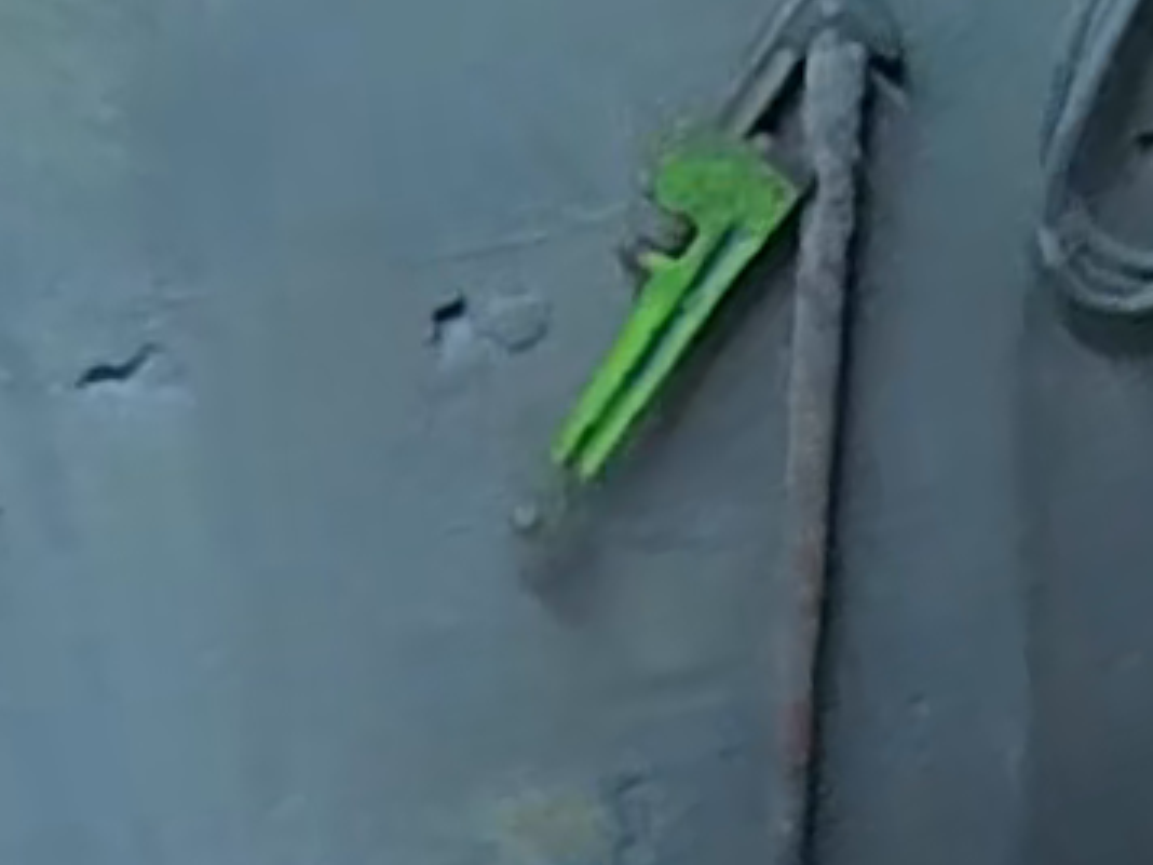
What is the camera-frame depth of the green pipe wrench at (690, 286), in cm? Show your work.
Edge pixels: (769, 156), (551, 453)
True span across the line of sight ≈ 15.2 cm
Span in pixels = √((769 - 551)² + (453 - 156)²) = 368 px
Focal length ≈ 2110 px
Depth = focal length · true span / span in pixels = 2110 · 15.2 / 368 = 87.2 cm
